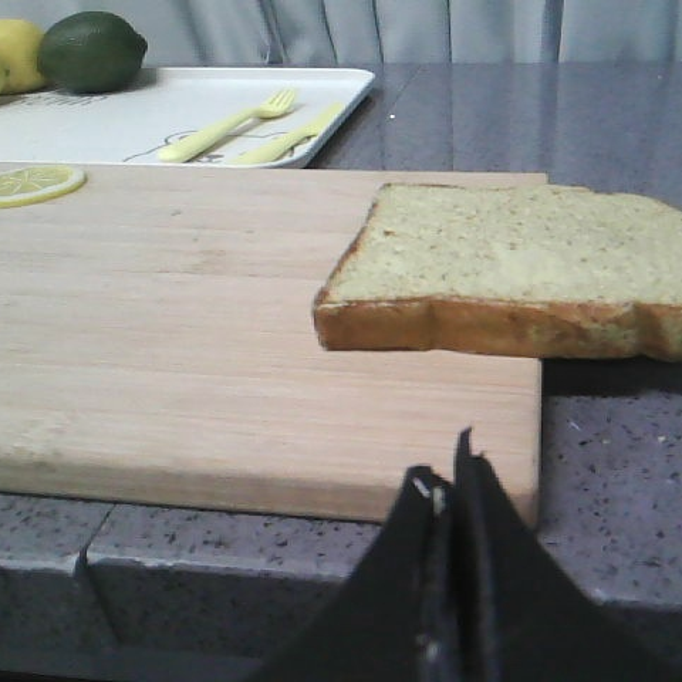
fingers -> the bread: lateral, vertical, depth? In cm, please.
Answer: Seen from the gripper's frame, the fingertips reach the bread by moving 3.5 centimeters to the right, 0.1 centimeters up and 14.4 centimeters forward.
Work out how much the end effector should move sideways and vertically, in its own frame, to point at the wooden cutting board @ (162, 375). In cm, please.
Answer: The in-plane displacement from the gripper axis to the wooden cutting board @ (162, 375) amounts to 9.4 centimeters to the left and 2.6 centimeters down.
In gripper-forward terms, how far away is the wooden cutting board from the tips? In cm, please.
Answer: The forward distance from the fingertips along the gripper's axis to the wooden cutting board is 11.2 centimeters.
